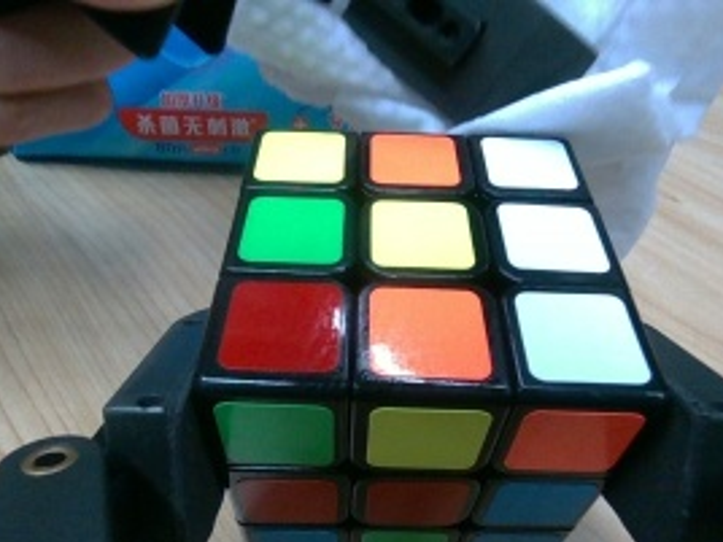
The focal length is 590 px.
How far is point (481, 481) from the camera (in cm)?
8.2
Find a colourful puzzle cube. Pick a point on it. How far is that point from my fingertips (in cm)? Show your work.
Where the fingertips would meet: pixel (393, 368), depth ≈ 11.2 cm
Colourful puzzle cube: pixel (432, 392), depth ≈ 6.9 cm
Forward = object depth - fingertip depth = 6.9 - 11.2 = -4.3 cm
Right of the fingertips ≈ 0.1 cm
Down from the fingertips ≈ 0.0 cm
Distance = √(forward² + right² + down²) = √((-4.3)² + 0.1² + 0.0²) = 4.3 cm
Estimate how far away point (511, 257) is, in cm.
8.1
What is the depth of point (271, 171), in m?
0.09
